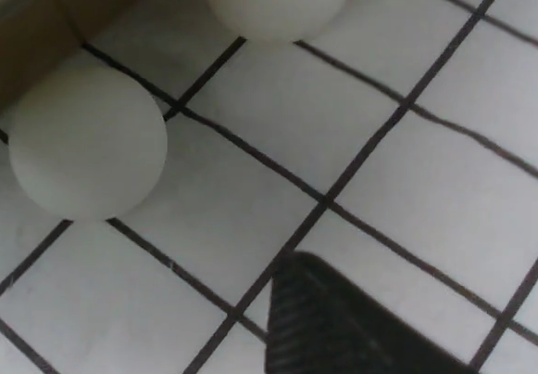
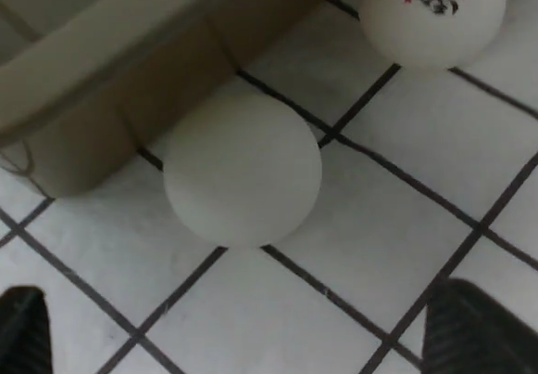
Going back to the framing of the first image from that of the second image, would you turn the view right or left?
right
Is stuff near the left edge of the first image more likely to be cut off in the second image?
no
